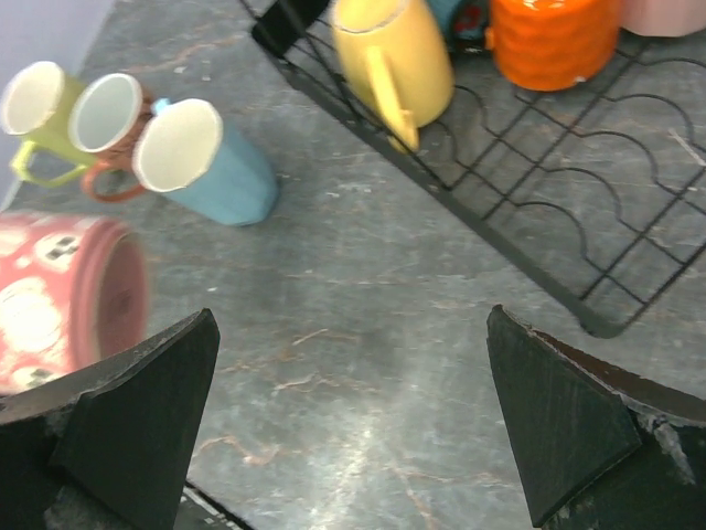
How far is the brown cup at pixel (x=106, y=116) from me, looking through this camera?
17.6 inches
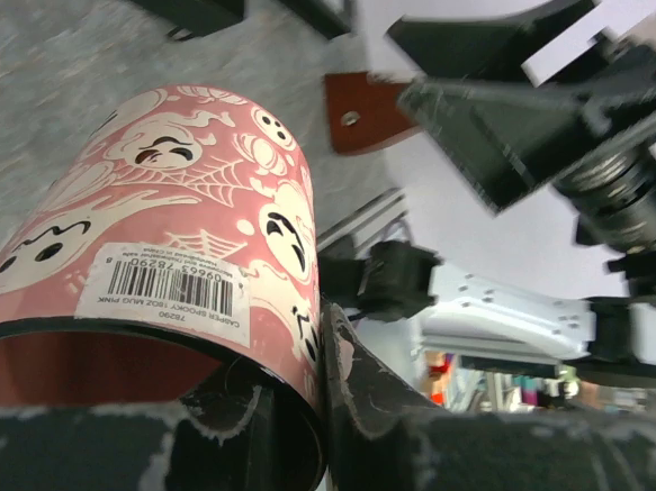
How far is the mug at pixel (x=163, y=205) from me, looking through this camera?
4.1 inches
